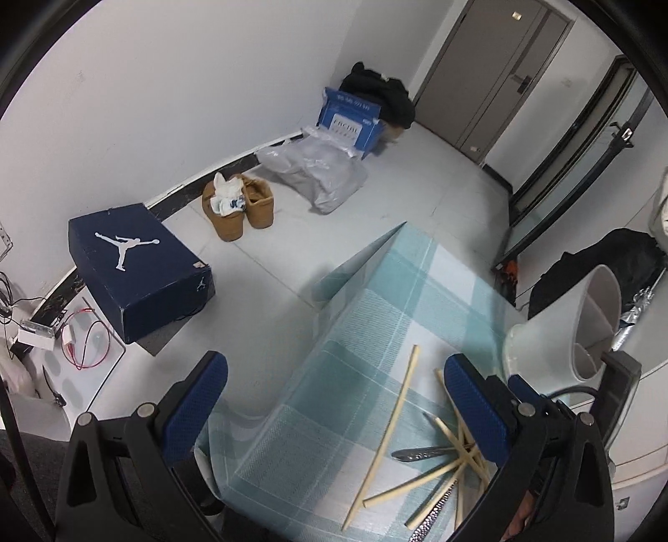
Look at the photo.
(1) Depth check: which is nearer the camera, the spot at pixel (308,134) or the spot at pixel (297,455)?
(A) the spot at pixel (297,455)
(B) the spot at pixel (308,134)
Solution: A
(2) Is the spot at pixel (281,431) less than 20 inches away from where the picture was taken?
(A) Yes
(B) No
Solution: A
(3) Need the closer of the spot at pixel (460,380) and the spot at pixel (497,282) to the camera.
(A) the spot at pixel (460,380)
(B) the spot at pixel (497,282)
Solution: A
(4) If you measured from the camera, would the spot at pixel (207,179) or the spot at pixel (277,133) be closer?
(A) the spot at pixel (207,179)
(B) the spot at pixel (277,133)
Solution: A
(5) distance the spot at pixel (297,455) and the spot at pixel (207,179)
(A) 35.1 inches
(B) 56.8 inches
Solution: A
(6) Distance from the spot at pixel (277,133) to the spot at pixel (308,134)?
(A) 17.7 inches
(B) 10.4 inches
(C) 6.2 inches
(D) 3.6 inches
Solution: C
